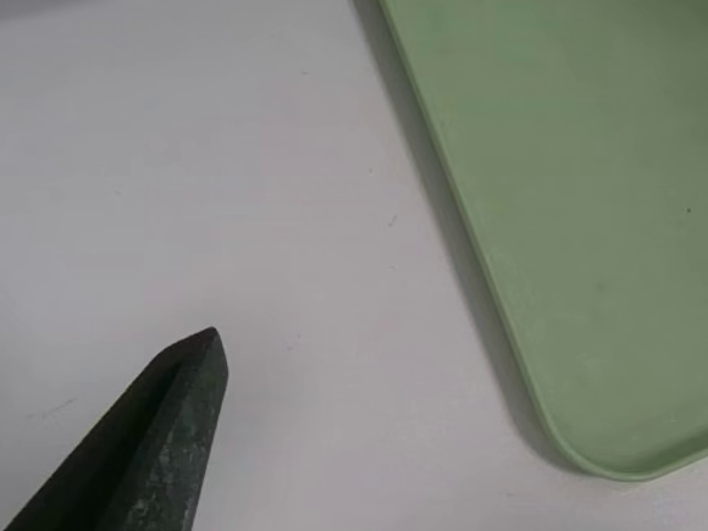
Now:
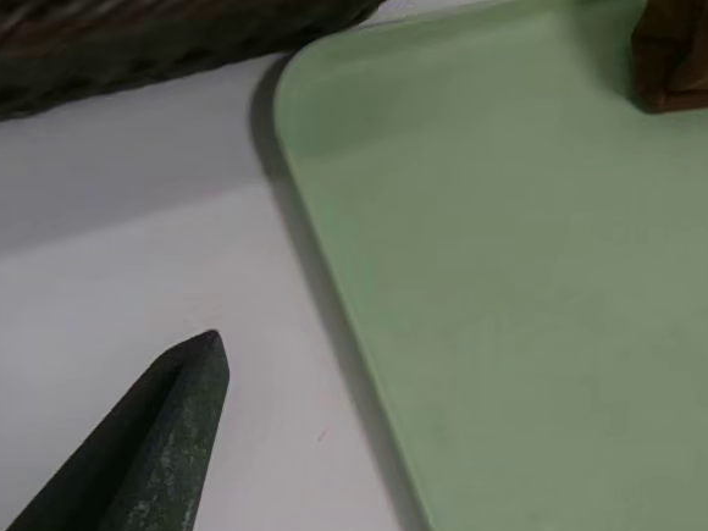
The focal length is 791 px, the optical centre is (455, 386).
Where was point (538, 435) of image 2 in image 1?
[606, 210]
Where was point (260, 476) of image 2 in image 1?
[330, 238]
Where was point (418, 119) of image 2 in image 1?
out of view
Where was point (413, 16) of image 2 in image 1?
out of view
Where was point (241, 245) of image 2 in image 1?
[308, 11]
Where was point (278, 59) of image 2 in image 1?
out of view
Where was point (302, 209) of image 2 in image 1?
out of view
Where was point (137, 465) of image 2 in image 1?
on the gripper
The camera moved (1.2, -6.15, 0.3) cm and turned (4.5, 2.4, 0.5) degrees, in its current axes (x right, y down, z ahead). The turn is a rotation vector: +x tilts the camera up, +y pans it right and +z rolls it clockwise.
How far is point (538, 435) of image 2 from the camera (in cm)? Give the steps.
Match in image 1: (606, 210)
Lens distortion: small
Corrected for the turn = (606, 210) rotated by (-4.5, -2.4, -0.5) degrees = (569, 274)
Disparity in y = 274 - 435 = -161 px
Pixels from centre = 274 - 386 = -112 px
Depth = (focal length × move down - pixels from centre × move ahead) / disparity = (791 × (-6.15) - (-112) × 0.3) / (-161) = (-4864.65 - (-33.6)) / (-161) = -4831.05 / (-161) = 30.0 cm
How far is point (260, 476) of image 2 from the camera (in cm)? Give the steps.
Match in image 1: (330, 238)
Lens distortion: small
Corrected for the turn = (330, 238) rotated by (-4.5, -2.4, -0.5) degrees = (296, 302)
Disparity in y = 302 - 476 = -174 px
Pixels from centre = 302 - 386 = -84 px
Depth = (focal length × move down - pixels from centre × move ahead) / disparity = (791 × (-6.15) - (-84) × 0.3) / (-174) = (-4864.65 - (-25.2)) / (-174) = -4839.45 / (-174) = 27.8 cm
